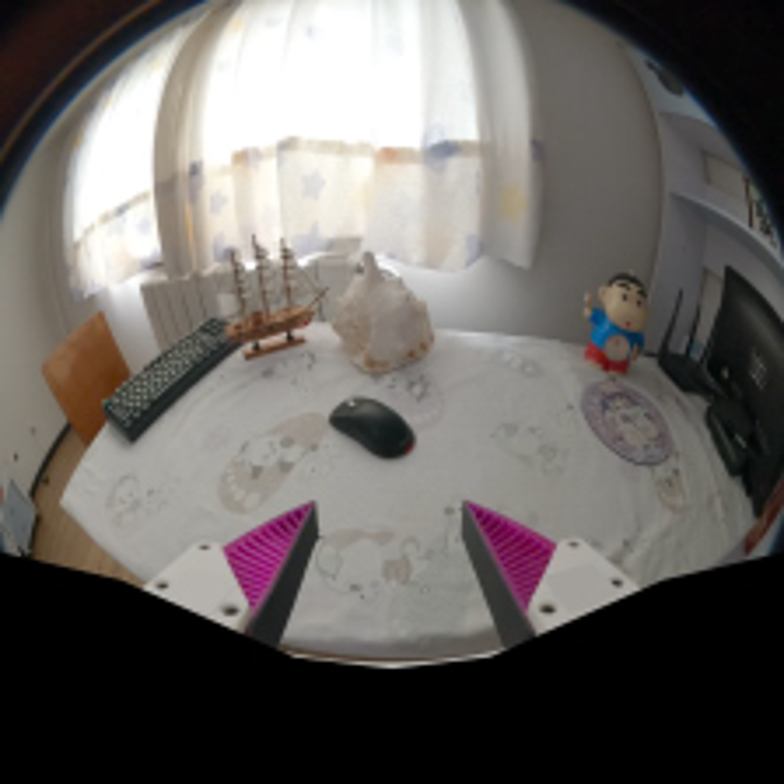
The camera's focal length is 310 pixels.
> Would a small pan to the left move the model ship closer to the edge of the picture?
No
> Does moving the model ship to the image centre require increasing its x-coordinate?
Yes
